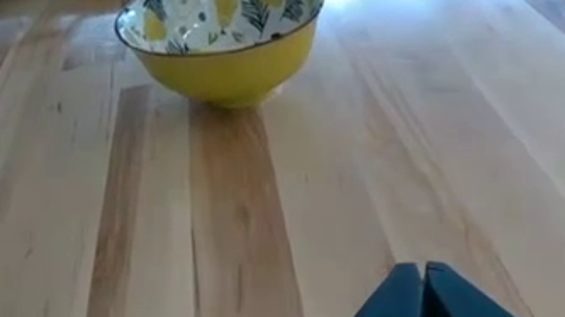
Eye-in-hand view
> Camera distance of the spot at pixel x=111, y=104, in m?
I'd say 0.379 m.
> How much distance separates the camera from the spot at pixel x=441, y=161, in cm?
The depth is 28.7 cm.
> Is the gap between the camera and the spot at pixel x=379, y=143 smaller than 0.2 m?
no
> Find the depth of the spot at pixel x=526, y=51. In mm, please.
Somewhere near 365 mm.
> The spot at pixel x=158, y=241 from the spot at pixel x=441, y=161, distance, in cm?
Close to 14.9 cm.
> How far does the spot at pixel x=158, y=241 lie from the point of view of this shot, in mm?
272 mm from the camera.
